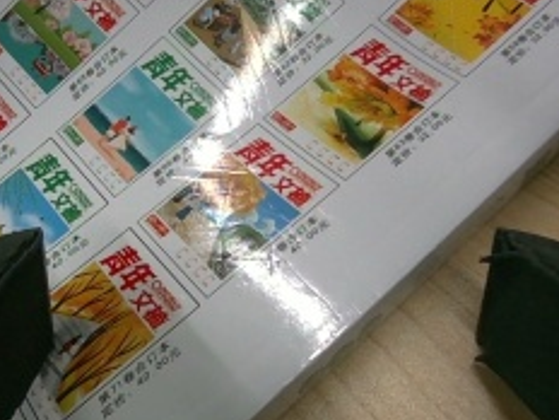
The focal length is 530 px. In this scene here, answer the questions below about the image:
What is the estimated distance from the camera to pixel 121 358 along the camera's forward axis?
0.100 metres

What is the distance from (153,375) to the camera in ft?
0.321

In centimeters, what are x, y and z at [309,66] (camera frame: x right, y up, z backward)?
(0.7, 3.4, -12.6)

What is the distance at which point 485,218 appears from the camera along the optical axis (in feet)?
0.369

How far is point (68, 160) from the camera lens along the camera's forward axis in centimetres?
11.1

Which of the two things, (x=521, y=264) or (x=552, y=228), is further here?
(x=552, y=228)

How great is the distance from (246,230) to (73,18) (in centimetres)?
8.5

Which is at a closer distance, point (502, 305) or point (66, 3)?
point (502, 305)

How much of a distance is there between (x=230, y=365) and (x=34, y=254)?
1.60 inches

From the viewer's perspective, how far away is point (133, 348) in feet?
0.331

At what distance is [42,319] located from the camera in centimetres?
8.2

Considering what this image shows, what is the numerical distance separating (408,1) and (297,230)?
0.215 feet

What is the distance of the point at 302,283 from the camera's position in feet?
0.332

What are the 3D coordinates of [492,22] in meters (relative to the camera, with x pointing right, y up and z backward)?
(0.047, 0.042, -0.124)

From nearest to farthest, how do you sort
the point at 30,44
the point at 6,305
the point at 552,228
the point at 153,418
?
the point at 6,305 < the point at 153,418 < the point at 552,228 < the point at 30,44

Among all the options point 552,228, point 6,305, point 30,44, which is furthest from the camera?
point 30,44

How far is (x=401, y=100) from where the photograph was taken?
117 mm

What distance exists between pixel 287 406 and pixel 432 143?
0.060 m

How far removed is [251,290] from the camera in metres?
0.102

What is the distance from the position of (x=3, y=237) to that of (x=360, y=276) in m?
0.063

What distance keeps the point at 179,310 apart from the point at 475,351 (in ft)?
0.190

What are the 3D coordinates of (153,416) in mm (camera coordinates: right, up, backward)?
(-24, -38, -94)

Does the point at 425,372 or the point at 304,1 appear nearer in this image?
the point at 425,372
